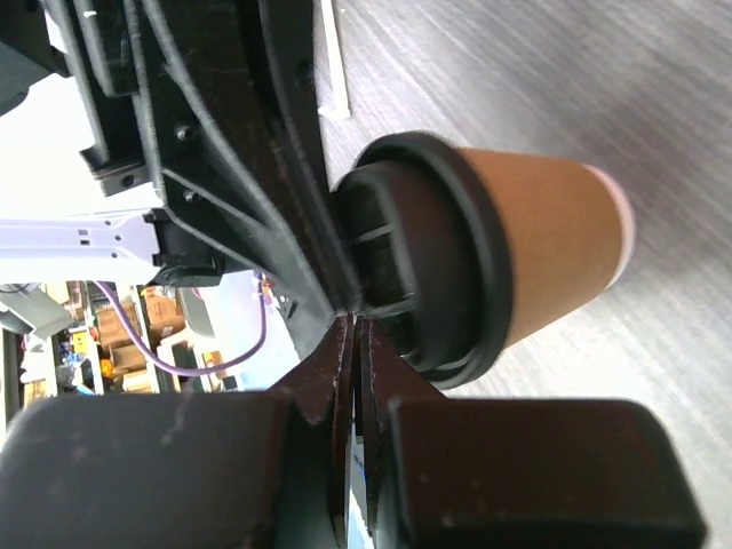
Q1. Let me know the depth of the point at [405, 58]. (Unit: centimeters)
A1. About 27.9 centimeters from the camera.

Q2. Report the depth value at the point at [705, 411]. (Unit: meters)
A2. The point at [705, 411] sits about 0.164 meters away.

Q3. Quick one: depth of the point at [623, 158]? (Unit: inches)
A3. Depth: 6.9 inches.

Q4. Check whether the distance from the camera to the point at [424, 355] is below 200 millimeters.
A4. yes

